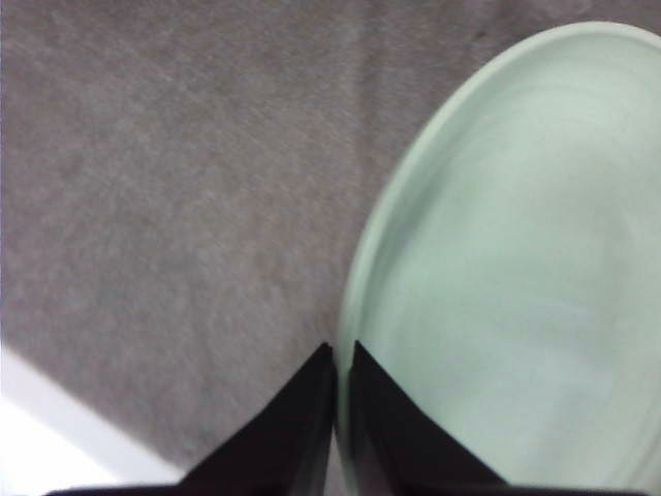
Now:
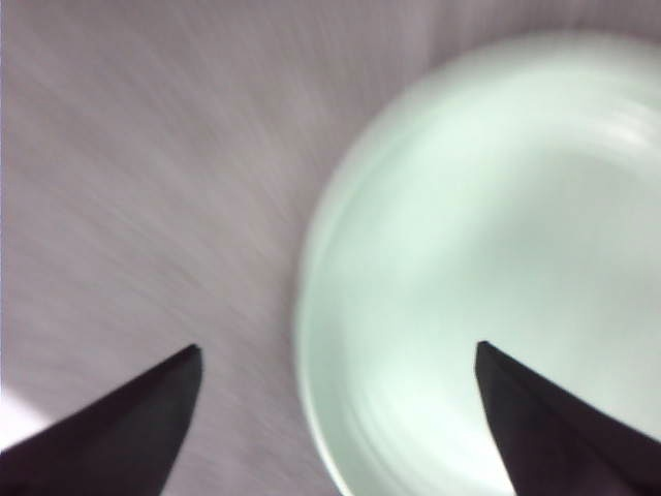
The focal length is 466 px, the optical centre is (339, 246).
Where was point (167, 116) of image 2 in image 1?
[134, 83]
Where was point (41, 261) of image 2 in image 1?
[20, 210]
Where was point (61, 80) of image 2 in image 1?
[42, 52]
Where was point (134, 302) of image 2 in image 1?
[102, 245]
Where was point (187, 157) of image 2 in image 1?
[151, 118]
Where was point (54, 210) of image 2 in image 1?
[32, 164]
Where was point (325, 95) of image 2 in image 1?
[272, 66]
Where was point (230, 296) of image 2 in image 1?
[188, 239]
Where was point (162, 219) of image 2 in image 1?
[128, 172]
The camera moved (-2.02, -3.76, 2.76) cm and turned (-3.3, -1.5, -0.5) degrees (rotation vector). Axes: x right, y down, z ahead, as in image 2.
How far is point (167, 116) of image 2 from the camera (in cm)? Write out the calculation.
Match in image 1: (134, 83)
Lens distortion: small
Without the rotation = (134, 83) rotated by (3.3, 1.5, 0.5) degrees = (146, 52)
Shift in y = 52 - 116 = -64 px
Pixels from centre = 52 - 246 = -194 px
Depth = (focal length × move down - pixels from centre × move ahead) / shift = (466 × (-3.76) - (-194) × 2.76) / (-64) = (-1752.16 - (-535.44)) / (-64) = -1216.72 / (-64) = 19.0 cm
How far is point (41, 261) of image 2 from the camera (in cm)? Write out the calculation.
Match in image 1: (20, 210)
Lens distortion: small
Without the rotation = (20, 210) rotated by (3.3, 1.5, 0.5) degrees = (36, 181)
Shift in y = 181 - 261 = -80 px
Pixels from centre = 181 - 246 = -65 px
Depth = (focal length × move down - pixels from centre × move ahead) / shift = (466 × (-3.76) - (-65) × 2.76) / (-80) = (-1752.16 - (-179.4)) / (-80) = -1572.76 / (-80) = 19.7 cm
